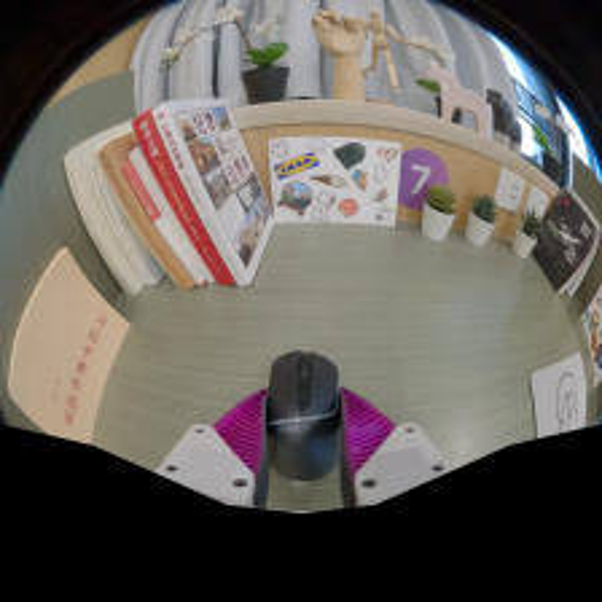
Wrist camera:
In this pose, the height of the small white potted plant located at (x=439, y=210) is 8.7 cm.
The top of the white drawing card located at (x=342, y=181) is 13.7 cm above the tabletop.
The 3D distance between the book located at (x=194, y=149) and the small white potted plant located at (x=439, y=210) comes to 35.9 cm.
